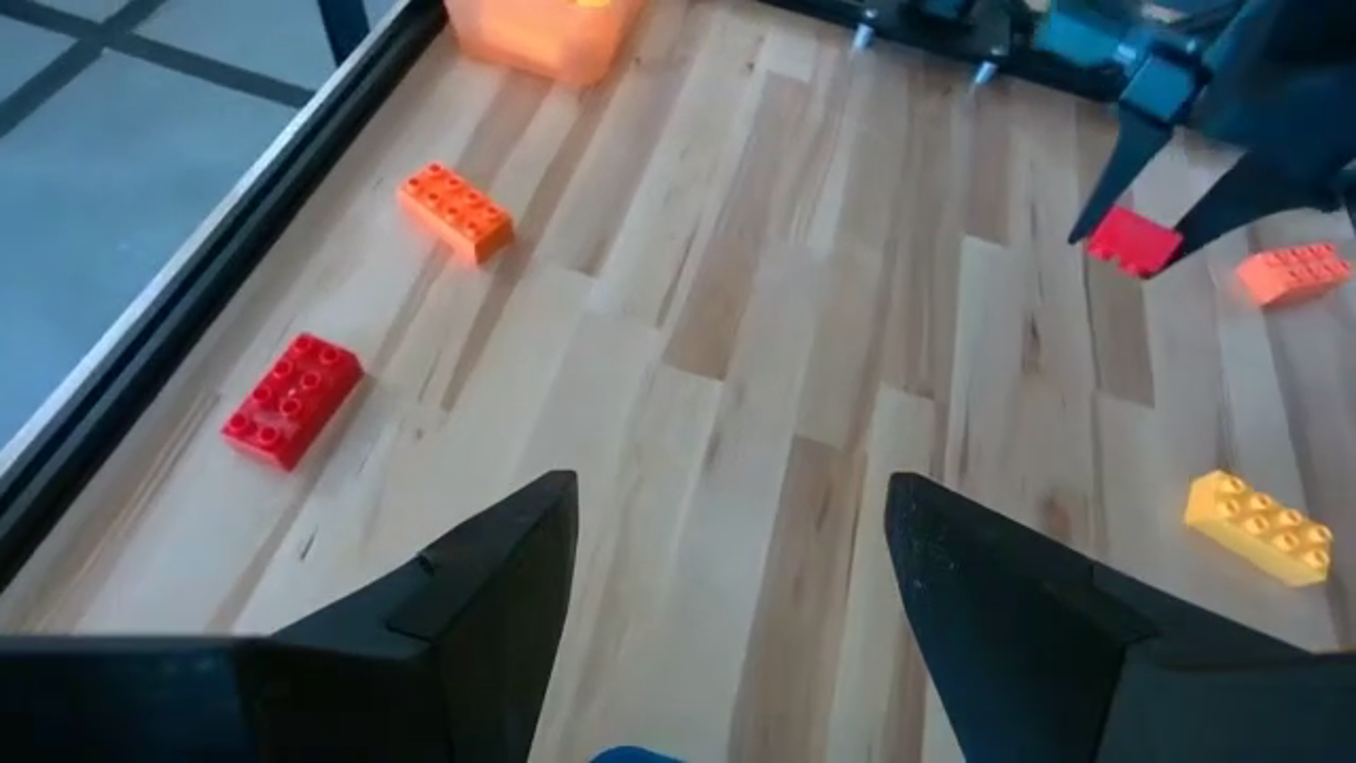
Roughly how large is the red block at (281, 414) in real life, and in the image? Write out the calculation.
Physical size ≈ 6.3 cm
Edges: (252, 454), (334, 346)
Apparent size = √((334 - 252)² + (454 - 346)²) = 136 px
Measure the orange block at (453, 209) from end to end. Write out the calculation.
Physical size ≈ 6.7 cm
Edges: (416, 175), (497, 249)
Apparent size = √((497 - 416)² + (249 - 175)²) = 110 px
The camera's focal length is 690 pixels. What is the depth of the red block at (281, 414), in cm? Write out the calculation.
Depth = focal length × physical size / apparent size = 690 × 6.3 / 136 = 32.0 cm
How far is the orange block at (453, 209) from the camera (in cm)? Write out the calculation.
Depth = focal length × physical size / apparent size = 690 × 6.7 / 110 = 42.0 cm
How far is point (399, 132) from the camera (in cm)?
44.8
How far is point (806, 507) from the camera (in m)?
0.355
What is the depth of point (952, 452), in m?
0.382
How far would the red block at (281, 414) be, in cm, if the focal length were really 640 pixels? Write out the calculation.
Depth = focal length × physical size / apparent size = 640 × 6.3 / 136 = 29.6 cm
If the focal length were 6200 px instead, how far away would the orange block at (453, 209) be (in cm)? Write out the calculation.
Depth = focal length × physical size / apparent size = 6200 × 6.7 / 110 = 377.6 cm
